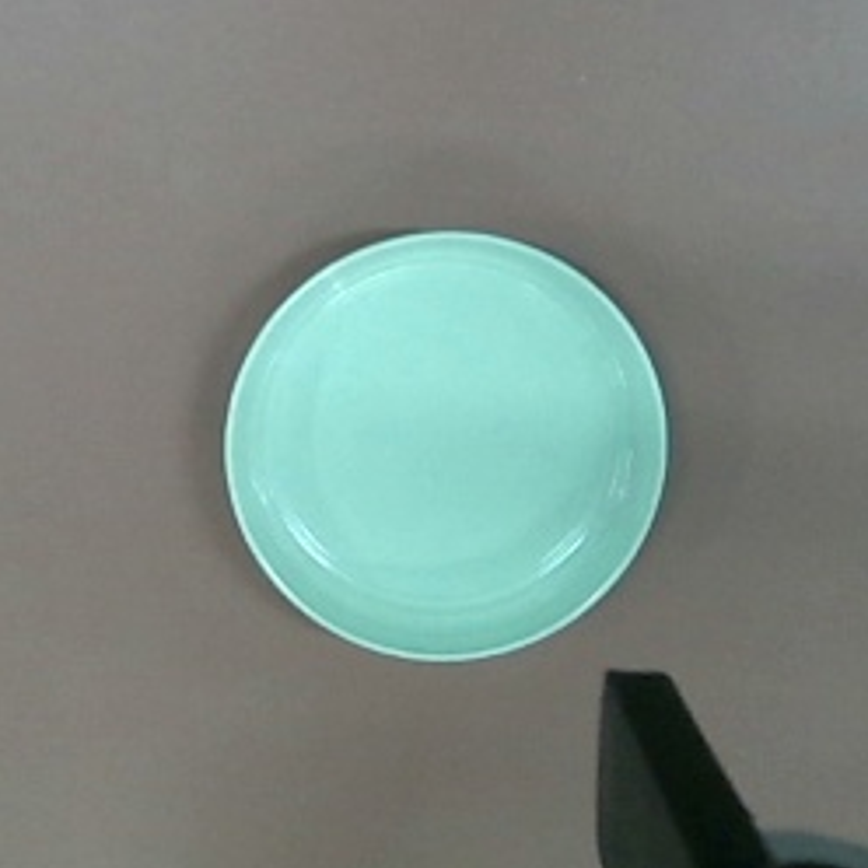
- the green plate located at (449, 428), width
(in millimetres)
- 199 mm
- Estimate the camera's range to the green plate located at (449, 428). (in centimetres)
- 63.6 cm
